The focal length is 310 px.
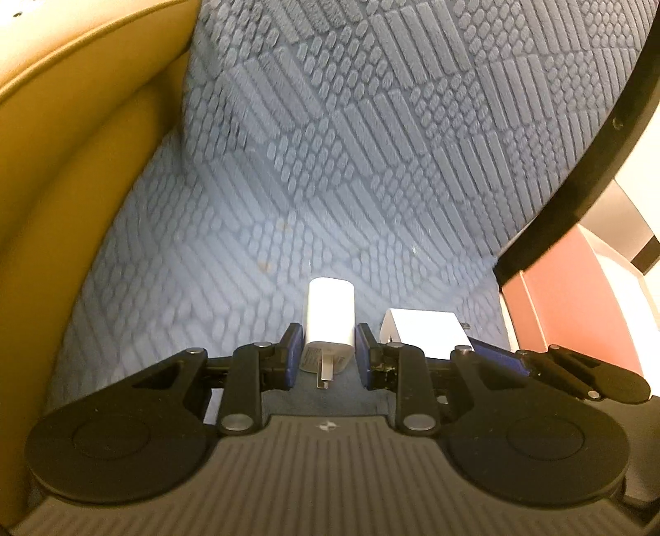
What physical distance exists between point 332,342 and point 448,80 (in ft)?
0.679

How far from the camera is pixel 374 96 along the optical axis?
211 millimetres

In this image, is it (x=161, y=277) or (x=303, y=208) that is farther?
(x=303, y=208)

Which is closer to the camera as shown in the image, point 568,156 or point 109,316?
point 109,316

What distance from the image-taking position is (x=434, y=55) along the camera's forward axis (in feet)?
0.597

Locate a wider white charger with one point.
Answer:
(424, 332)

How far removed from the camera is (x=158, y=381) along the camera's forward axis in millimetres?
76

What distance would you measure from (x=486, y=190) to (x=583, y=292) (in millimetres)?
146

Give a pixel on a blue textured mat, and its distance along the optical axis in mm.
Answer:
[313, 174], 257 mm

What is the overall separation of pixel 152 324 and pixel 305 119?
18.5cm

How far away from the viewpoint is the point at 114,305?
0.160 m

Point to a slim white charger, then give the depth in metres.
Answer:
(330, 315), 0.143 metres

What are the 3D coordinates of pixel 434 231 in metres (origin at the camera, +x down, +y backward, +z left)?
(-0.033, -0.303, -0.105)

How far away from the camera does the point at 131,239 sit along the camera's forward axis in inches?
7.37

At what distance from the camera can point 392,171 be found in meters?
0.259

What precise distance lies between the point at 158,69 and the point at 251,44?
70 millimetres

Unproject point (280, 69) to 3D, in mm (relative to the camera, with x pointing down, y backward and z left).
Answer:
(-143, -195, 38)

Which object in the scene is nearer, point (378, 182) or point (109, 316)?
point (109, 316)

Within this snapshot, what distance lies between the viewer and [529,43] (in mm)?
152

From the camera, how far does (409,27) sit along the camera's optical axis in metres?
0.167
